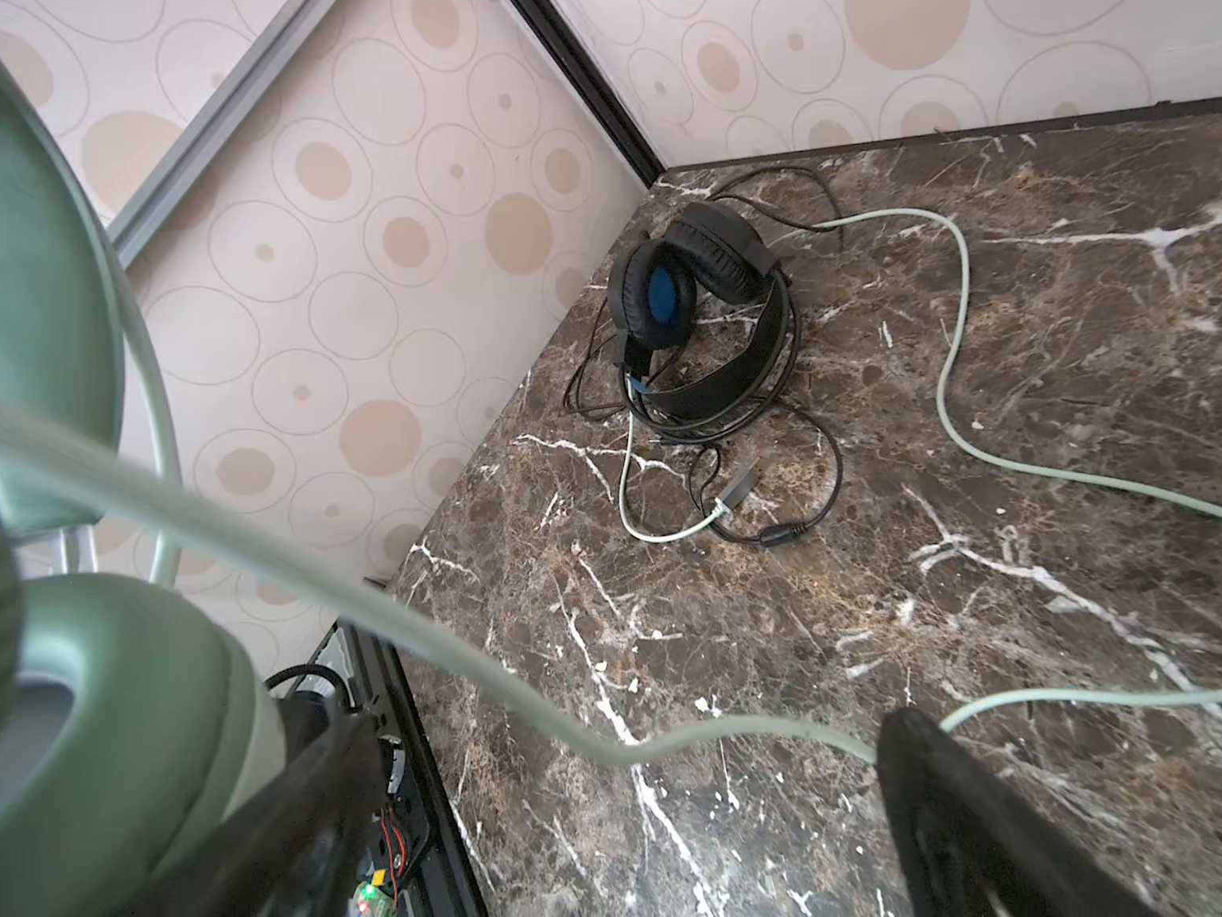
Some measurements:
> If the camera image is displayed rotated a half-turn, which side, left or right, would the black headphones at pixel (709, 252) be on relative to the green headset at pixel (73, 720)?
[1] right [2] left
[2] left
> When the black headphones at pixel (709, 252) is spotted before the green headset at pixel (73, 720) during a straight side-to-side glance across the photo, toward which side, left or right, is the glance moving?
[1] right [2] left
[2] left
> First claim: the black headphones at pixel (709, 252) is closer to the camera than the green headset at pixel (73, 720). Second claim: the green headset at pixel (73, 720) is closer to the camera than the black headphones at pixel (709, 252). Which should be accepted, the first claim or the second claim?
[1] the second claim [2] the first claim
[1] the second claim
